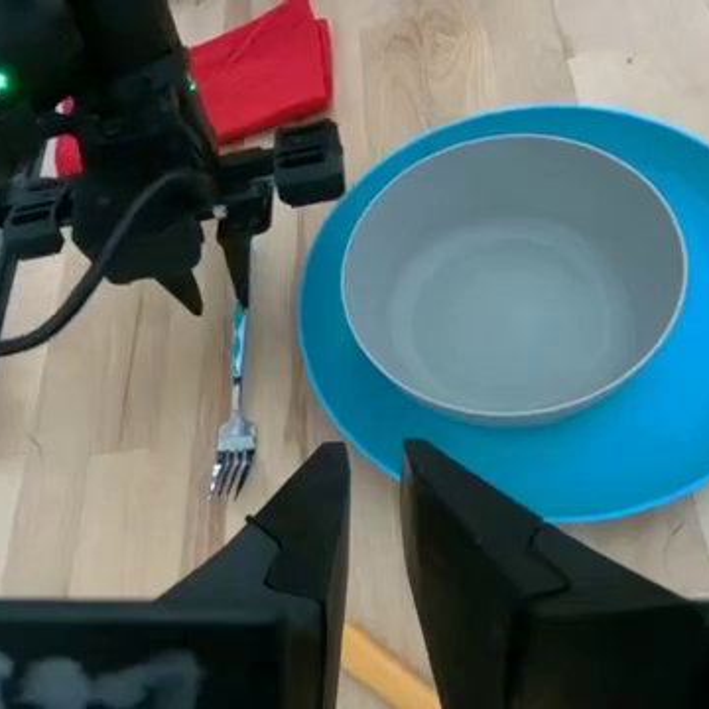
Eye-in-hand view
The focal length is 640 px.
1. Swinging the camera right or left would put the bowl located at (x=515, y=262) farther from the centre of view. Which is it?
A) right
B) left
B)
2. Suppose you stand behind the camera facing the same way. Which shoulder, left or right, is the plate located at (x=597, y=465) farther from?
A) left
B) right
A)
